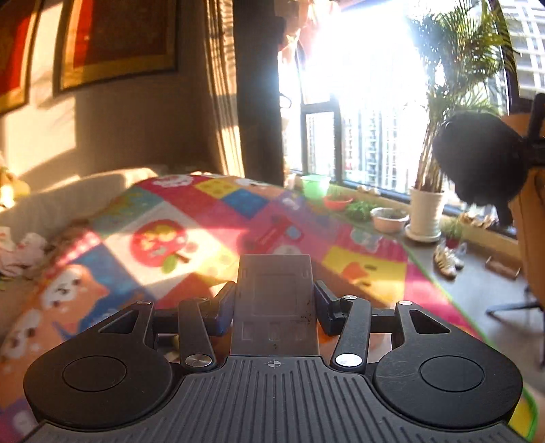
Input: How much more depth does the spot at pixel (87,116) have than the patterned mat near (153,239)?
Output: Roughly 50 cm
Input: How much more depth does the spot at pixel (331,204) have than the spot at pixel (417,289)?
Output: Roughly 218 cm
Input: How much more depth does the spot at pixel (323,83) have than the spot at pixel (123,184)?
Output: Roughly 179 cm
